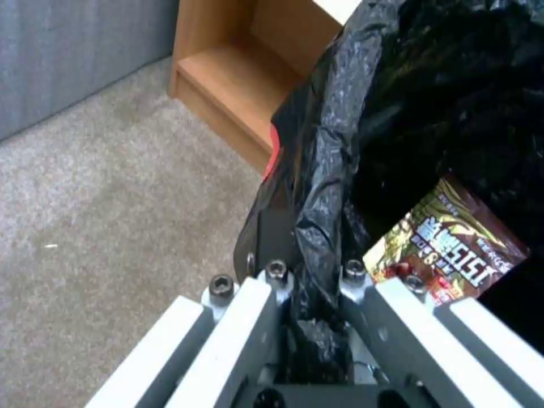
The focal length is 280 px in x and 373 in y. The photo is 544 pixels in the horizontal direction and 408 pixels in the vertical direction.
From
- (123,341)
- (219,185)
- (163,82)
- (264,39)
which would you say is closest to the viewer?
(123,341)

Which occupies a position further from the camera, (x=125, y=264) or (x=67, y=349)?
(x=125, y=264)

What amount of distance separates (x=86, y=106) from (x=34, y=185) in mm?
152

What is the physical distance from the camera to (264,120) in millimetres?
581

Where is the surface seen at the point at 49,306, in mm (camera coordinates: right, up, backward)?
(-264, -93, -327)

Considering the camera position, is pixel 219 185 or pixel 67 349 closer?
pixel 67 349

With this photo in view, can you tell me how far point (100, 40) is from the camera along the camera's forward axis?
465 millimetres

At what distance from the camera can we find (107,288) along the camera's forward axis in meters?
0.363

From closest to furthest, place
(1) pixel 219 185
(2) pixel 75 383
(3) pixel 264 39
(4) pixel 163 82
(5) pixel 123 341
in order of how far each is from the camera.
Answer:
(2) pixel 75 383
(5) pixel 123 341
(1) pixel 219 185
(4) pixel 163 82
(3) pixel 264 39

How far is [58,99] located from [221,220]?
30.1cm

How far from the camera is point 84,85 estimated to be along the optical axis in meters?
0.479

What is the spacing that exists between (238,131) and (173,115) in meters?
0.139

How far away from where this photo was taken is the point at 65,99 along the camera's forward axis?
457mm

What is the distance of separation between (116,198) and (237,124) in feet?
0.814

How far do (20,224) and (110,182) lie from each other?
4.63 inches

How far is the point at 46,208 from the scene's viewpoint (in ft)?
1.249

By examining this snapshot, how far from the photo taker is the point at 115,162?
463mm

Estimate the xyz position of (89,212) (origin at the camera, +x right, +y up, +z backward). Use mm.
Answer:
(-266, -11, -403)

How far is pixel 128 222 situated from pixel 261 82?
385mm

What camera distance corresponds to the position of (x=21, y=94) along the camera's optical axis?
1.271 feet

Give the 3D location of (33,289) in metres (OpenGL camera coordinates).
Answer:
(-0.284, -0.078, -0.329)

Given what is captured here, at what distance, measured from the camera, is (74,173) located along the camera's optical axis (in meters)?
0.423

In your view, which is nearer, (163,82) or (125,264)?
(125,264)
